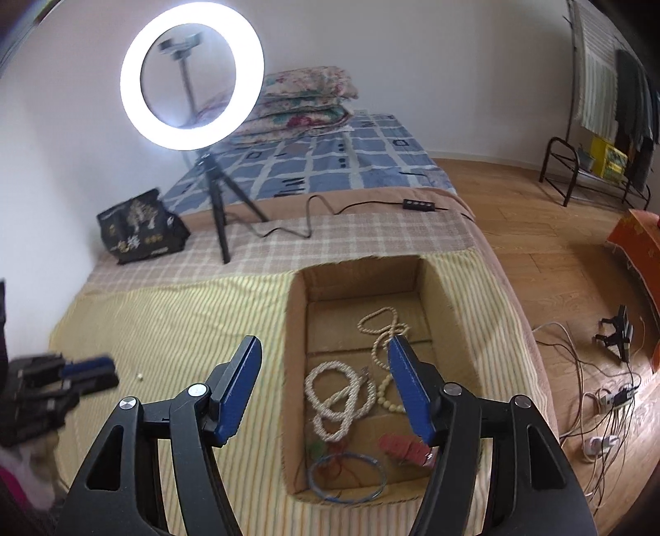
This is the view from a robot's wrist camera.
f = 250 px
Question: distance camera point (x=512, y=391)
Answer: 214 mm.

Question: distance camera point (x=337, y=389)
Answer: 256 mm.

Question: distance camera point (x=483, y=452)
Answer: 181 mm.

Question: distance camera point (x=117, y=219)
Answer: 432 mm.

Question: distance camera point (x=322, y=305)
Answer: 337 mm.

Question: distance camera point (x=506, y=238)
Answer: 858 mm.

